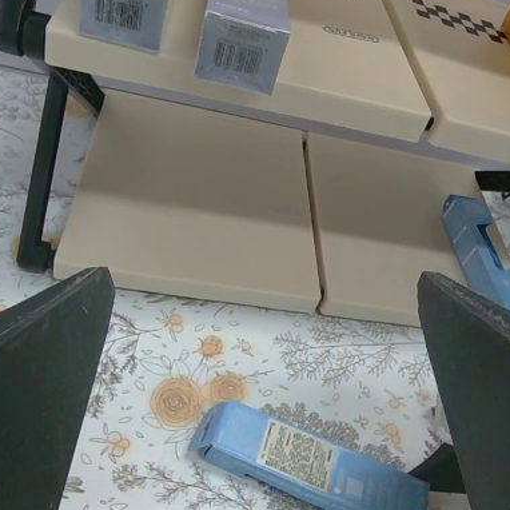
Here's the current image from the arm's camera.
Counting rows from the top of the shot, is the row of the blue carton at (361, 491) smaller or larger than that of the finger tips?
larger
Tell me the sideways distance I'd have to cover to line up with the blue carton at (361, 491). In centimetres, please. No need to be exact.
6 centimetres to the right
